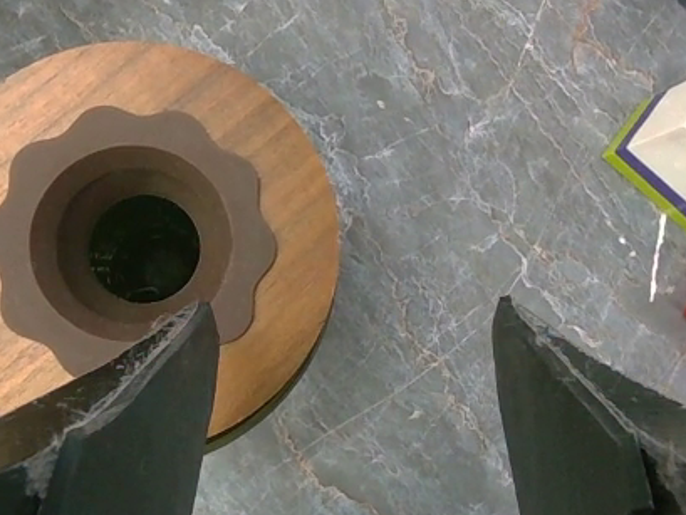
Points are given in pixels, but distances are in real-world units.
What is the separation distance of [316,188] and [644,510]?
0.412 ft

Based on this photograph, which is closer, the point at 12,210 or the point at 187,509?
the point at 187,509

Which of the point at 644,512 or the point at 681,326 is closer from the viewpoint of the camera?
the point at 644,512

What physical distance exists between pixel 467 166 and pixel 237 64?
99mm

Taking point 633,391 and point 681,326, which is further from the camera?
point 681,326

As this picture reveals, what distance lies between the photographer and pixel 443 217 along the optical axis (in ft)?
0.940

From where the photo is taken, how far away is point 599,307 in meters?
0.295

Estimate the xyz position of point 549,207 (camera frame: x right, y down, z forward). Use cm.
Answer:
(8.5, -2.1, 29.4)

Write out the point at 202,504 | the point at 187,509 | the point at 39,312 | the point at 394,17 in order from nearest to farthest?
the point at 187,509 < the point at 39,312 < the point at 202,504 < the point at 394,17

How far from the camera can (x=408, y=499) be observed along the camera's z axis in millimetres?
278

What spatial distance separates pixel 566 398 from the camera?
0.096 meters

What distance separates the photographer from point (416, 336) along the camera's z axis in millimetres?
282

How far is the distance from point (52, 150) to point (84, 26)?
0.118m

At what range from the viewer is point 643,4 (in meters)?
0.306

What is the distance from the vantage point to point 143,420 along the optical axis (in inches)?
3.88

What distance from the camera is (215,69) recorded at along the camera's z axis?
0.592ft

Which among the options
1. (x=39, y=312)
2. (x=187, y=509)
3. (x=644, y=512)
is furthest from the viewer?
(x=39, y=312)

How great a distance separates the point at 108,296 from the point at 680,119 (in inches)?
7.71

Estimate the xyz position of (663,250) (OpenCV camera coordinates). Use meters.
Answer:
(0.135, -0.003, 0.301)

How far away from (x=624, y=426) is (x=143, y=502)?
0.207ft

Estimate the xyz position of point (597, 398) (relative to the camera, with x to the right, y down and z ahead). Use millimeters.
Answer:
(33, 18, 93)

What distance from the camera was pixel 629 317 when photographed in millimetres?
296

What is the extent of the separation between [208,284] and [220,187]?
0.024 meters
